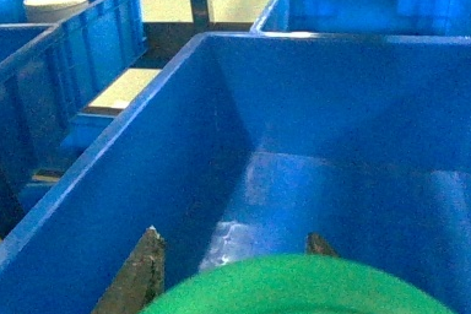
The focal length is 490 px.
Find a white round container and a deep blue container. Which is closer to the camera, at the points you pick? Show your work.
White round container: pixel (50, 6), depth: about 103.1 cm
Deep blue container: pixel (427, 4), depth: about 93.6 cm
Comparison: 93.6 < 103.1
Answer: deep blue container
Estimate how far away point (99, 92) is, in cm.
91.6
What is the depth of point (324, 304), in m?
0.077
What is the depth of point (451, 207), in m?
0.551
